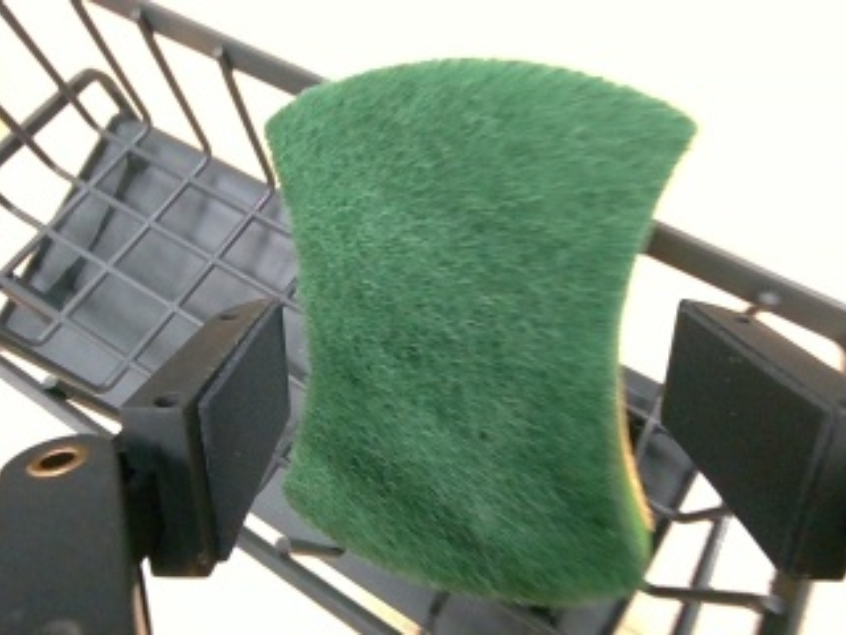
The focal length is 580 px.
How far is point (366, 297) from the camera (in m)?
0.105
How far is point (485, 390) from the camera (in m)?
0.102
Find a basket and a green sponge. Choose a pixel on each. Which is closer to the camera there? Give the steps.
Basket: pixel (93, 228), depth ≈ 20.1 cm
Green sponge: pixel (474, 170), depth ≈ 9.4 cm
Comparison: 9.4 < 20.1
Closer to the camera: green sponge
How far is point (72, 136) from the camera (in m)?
0.264
